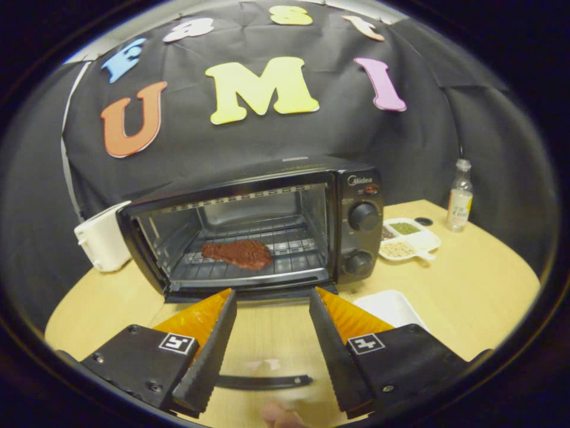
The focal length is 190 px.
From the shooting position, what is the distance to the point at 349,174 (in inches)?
7.18

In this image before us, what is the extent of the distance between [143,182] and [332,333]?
685 millimetres

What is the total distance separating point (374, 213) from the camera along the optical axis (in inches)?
7.50

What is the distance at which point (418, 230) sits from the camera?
0.35 metres

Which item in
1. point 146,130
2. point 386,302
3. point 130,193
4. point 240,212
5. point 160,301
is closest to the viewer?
point 386,302

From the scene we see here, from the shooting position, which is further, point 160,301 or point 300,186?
point 160,301

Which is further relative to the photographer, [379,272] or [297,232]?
[297,232]

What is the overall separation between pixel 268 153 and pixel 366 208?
1.412 feet

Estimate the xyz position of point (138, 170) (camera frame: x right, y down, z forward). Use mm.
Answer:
(-492, -172, 490)

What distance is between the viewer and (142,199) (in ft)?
0.64

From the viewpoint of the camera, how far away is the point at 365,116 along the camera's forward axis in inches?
20.78

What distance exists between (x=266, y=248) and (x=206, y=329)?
22.0 cm

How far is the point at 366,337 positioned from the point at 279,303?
0.21 metres

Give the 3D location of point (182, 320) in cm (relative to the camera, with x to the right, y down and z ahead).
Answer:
(-6.1, 7.3, 8.5)

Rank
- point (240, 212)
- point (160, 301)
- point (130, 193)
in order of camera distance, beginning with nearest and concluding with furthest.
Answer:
point (160, 301) < point (240, 212) < point (130, 193)

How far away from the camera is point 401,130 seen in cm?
55.1

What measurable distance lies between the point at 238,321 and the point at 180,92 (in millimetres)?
735

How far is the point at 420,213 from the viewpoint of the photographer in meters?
0.44

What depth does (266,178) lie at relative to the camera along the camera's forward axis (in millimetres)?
186

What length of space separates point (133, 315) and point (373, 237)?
1.339 ft

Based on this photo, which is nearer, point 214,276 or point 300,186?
point 300,186

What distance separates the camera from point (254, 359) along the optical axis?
6.06 inches

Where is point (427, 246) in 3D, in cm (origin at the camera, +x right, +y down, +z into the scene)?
(28.2, 7.2, 29.1)
